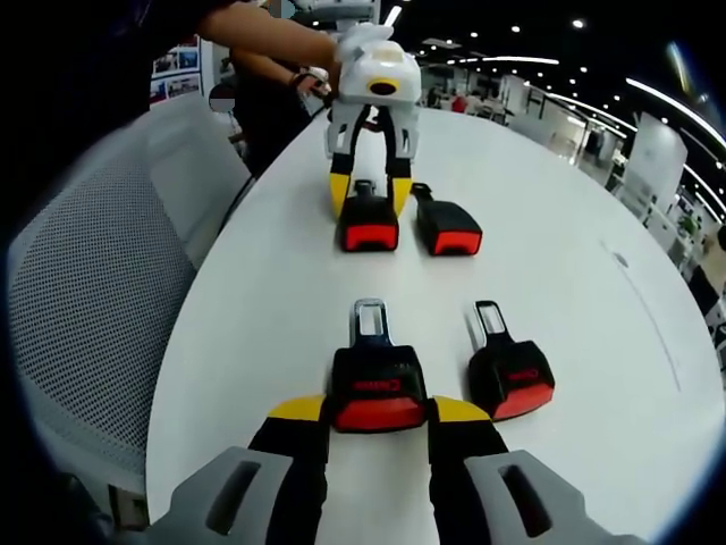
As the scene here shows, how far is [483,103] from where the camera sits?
3.743 meters

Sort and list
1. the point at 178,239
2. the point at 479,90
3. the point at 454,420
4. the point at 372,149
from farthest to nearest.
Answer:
the point at 479,90
the point at 372,149
the point at 178,239
the point at 454,420

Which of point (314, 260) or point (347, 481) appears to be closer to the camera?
point (347, 481)

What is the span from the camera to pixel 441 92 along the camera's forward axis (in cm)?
426.4

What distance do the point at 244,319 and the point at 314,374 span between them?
0.073 m

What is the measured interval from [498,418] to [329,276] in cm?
16.4

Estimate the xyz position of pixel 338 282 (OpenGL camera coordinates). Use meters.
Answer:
(-0.027, 0.000, -0.196)

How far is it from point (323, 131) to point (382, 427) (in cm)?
73.3

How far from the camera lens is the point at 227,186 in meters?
0.313

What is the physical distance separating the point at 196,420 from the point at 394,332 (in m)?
0.154

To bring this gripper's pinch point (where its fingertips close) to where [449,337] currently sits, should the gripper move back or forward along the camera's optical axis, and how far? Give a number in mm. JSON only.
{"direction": "forward", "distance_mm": 37}

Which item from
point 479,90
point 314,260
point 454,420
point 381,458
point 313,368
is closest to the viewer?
point 454,420

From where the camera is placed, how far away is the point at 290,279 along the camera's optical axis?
197mm

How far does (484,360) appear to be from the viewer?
0.412ft

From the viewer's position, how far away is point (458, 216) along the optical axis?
217mm

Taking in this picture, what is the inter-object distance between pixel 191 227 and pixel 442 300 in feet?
1.205

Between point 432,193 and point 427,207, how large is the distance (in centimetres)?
10.1

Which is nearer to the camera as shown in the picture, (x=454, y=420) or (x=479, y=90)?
(x=454, y=420)

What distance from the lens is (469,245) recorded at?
208 mm

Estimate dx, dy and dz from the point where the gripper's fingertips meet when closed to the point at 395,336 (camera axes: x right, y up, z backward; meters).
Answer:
(0.013, 0.024, -0.037)

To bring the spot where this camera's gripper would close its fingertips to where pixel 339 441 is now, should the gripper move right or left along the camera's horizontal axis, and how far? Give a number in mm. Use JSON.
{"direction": "left", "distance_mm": 22}

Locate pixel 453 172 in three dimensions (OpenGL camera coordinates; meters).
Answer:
(0.148, 0.198, -0.385)

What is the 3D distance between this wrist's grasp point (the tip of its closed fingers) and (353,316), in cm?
6.3

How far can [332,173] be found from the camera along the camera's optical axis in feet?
0.720

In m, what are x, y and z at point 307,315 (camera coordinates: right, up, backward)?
(-0.047, -0.024, -0.173)

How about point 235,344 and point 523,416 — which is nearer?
point 523,416

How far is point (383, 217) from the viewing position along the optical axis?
0.208 meters
